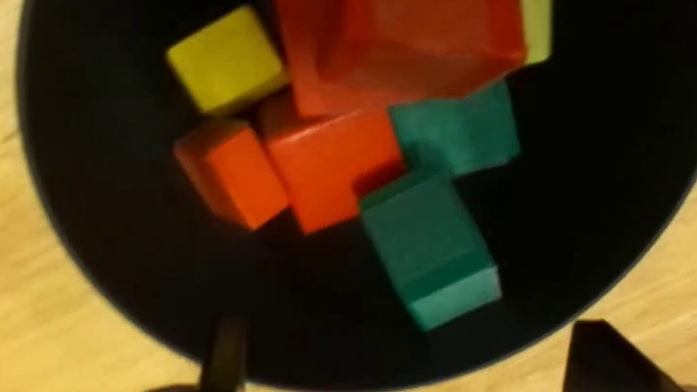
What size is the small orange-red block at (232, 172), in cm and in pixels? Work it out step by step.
Physical span ≈ 3.5 cm
Edges: (204, 126), (263, 224)
Span in pixels = √((263 − 204)² + (224 − 126)²) = 114 px
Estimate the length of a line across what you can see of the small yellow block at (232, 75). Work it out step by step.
Physical span ≈ 2.5 cm
Edges: (205, 26), (249, 104)
Span in pixels = √((249 − 205)² + (104 − 26)²) = 90 px
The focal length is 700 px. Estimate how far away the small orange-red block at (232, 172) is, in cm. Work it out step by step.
Depth = focal length × physical span / span in pixels = 700 × 3.5 / 114 = 21.5 cm
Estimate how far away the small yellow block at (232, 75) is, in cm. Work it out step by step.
Depth = focal length × physical span / span in pixels = 700 × 2.5 / 90 = 19.4 cm
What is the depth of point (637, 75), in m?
0.190
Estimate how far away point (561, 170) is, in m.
0.219
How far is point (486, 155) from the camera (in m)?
0.212
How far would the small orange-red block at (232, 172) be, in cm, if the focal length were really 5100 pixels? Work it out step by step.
Depth = focal length × physical span / span in pixels = 5100 × 3.5 / 114 = 156.6 cm
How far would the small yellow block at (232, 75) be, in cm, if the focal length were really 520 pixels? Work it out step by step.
Depth = focal length × physical span / span in pixels = 520 × 2.5 / 90 = 14.4 cm
